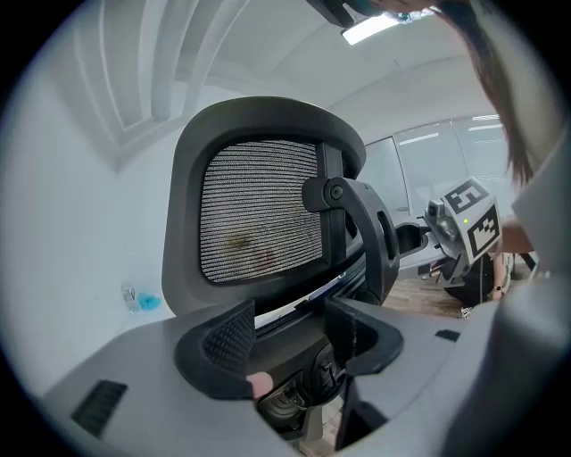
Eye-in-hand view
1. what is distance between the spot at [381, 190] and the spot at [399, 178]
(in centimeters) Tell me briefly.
The 3D distance between the spot at [381, 190] and the spot at [399, 178] comes to 37.4 cm.
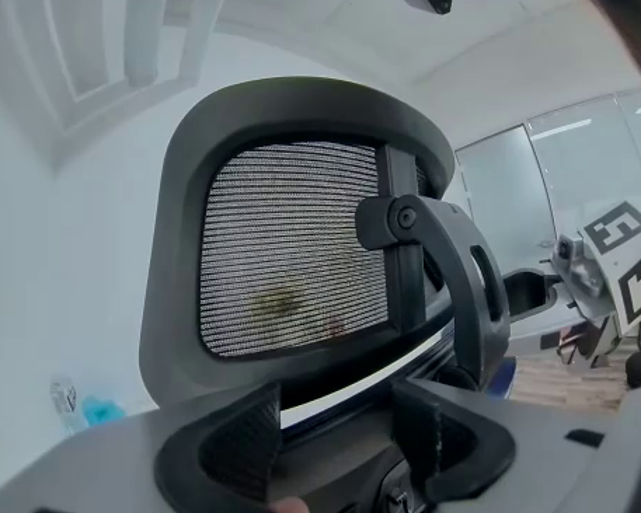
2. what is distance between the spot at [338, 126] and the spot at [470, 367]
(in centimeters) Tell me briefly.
The 3D distance between the spot at [338, 126] and the spot at [470, 367] comes to 14.4 cm.
